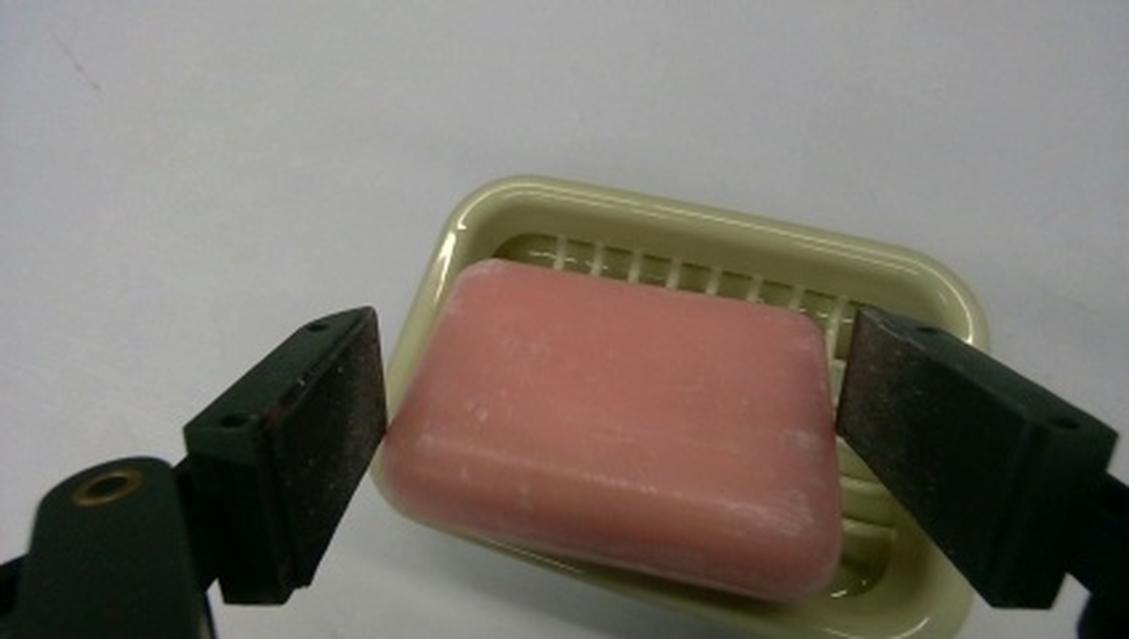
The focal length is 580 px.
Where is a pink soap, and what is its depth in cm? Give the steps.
Position in the image: (595, 453)
Edge pixels: (417, 378), (833, 467)
Size in the image = sqrt((833 - 417)^2 + (467 - 378)^2) = 425 px
True size: about 6.7 cm
Depth = focal length * true size / size in the image = 580 * 6.7 / 425 = 9.1 cm
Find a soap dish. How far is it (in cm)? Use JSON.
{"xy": [557, 224], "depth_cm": 14.4}
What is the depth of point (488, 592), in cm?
14.0
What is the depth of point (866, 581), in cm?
11.7
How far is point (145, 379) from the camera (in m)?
0.17
